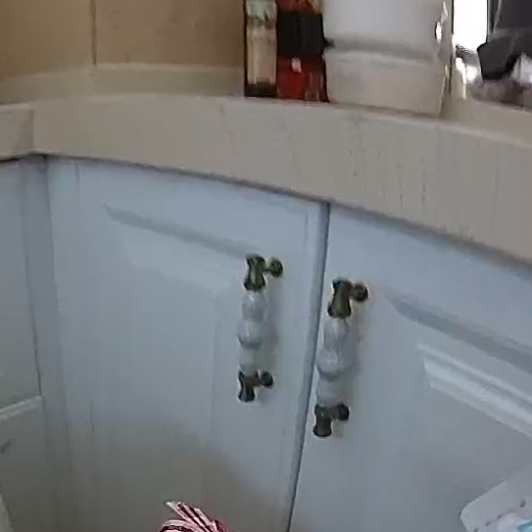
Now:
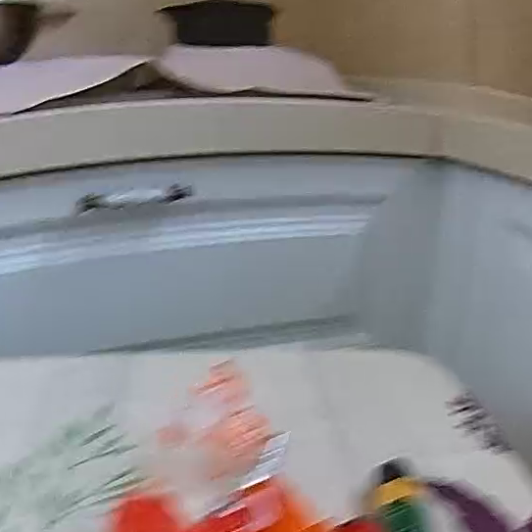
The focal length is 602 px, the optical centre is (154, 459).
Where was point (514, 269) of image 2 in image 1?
[122, 265]
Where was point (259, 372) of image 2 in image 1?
out of view
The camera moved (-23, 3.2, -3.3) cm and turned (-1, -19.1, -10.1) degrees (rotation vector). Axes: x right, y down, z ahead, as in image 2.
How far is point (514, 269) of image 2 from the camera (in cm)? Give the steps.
Same point in image 1: (122, 265)
Lens distortion: too large to triangulate
Estimated depth ≈ 59.6 cm
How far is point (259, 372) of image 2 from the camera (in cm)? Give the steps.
Same point in image 1: out of view, so can't triangulate
Estimated depth ≈ 40.8 cm
